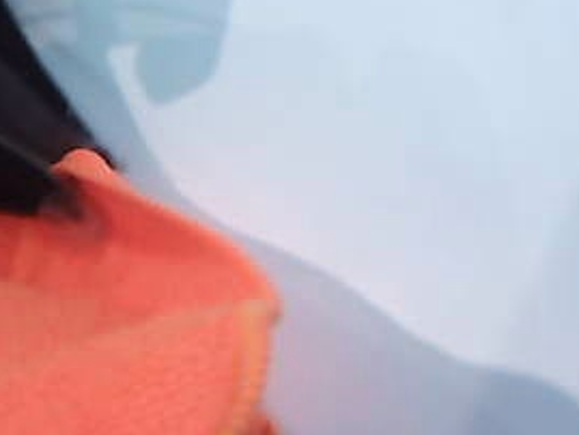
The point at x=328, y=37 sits 31 centimetres from the camera.
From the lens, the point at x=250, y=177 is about 31 centimetres away.
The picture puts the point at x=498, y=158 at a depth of 28 centimetres.
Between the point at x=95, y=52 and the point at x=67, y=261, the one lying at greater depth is the point at x=95, y=52.
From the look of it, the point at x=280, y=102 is 31 centimetres from the camera.
